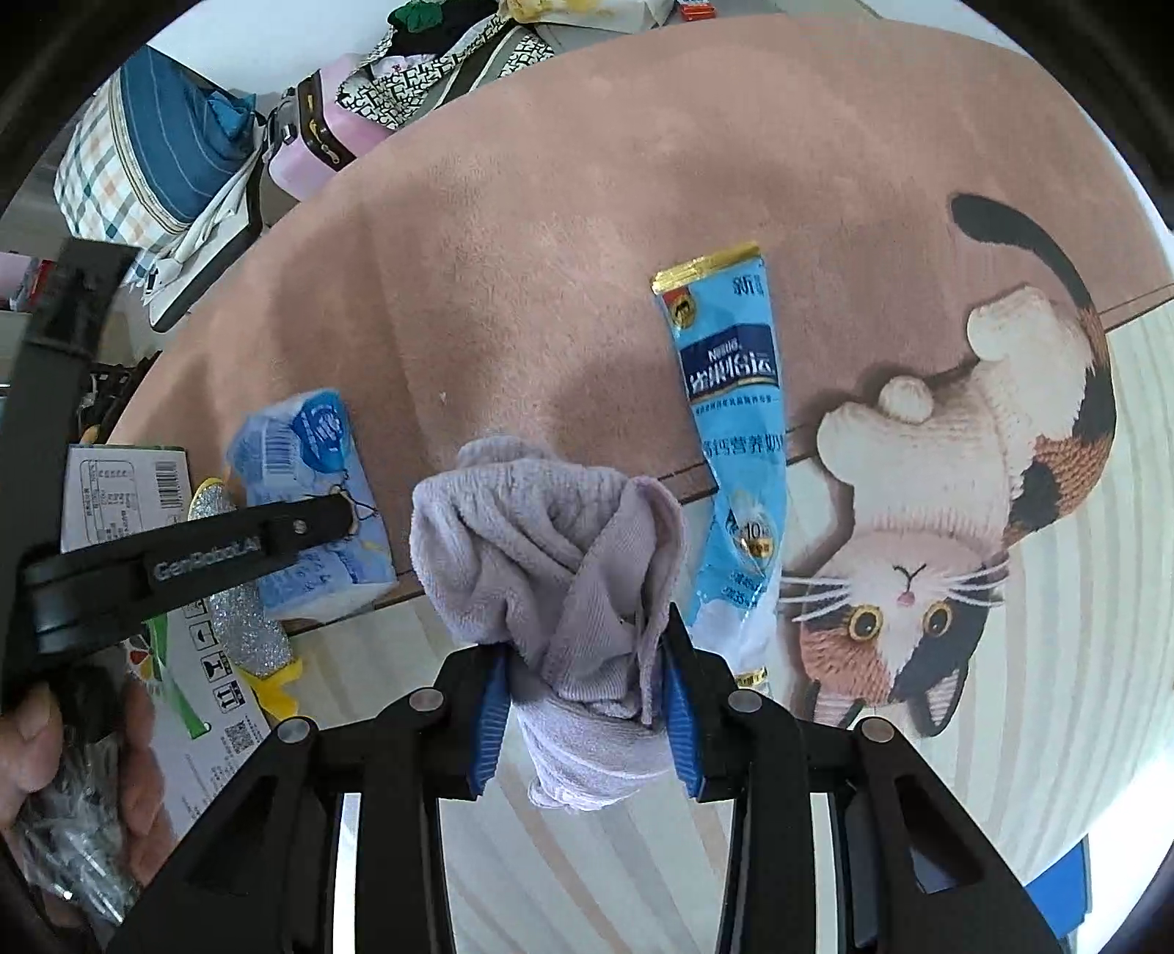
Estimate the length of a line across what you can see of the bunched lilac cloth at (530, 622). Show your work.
Actual span: about 5.0 cm
Edges: (439, 617), (662, 630)
Apparent span = sqrt((662 - 439)^2 + (630 - 617)^2) = 223 px
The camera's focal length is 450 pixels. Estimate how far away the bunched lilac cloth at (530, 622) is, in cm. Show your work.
Distance from the camera = focal length * actual span / apparent span = 450 * 5.0 / 223 = 10.1 cm
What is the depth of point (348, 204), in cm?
23.2
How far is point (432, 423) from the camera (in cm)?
23.1
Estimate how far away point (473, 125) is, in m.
0.213
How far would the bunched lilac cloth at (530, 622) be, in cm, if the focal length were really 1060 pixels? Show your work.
Distance from the camera = focal length * actual span / apparent span = 1060 * 5.0 / 223 = 23.8 cm
